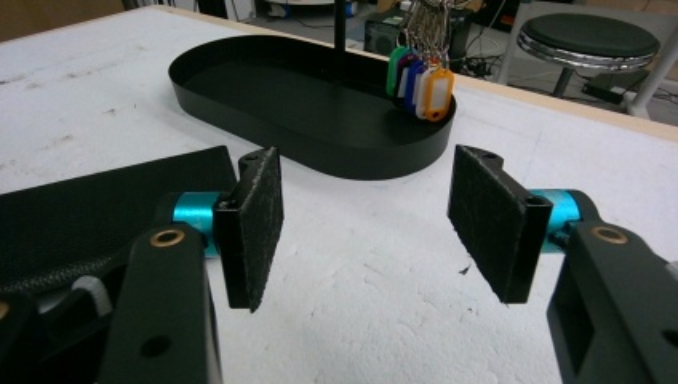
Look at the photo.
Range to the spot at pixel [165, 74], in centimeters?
It's roughly 40.6 cm from the lens.
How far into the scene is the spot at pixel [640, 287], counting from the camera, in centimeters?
Somewhere near 5.8 cm.
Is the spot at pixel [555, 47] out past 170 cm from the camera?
no
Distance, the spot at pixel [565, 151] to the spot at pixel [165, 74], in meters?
My estimate is 0.424 m.
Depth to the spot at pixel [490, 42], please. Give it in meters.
I'd estimate 2.246 m.
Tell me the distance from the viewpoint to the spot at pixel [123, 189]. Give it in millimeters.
Approximately 227 mm.
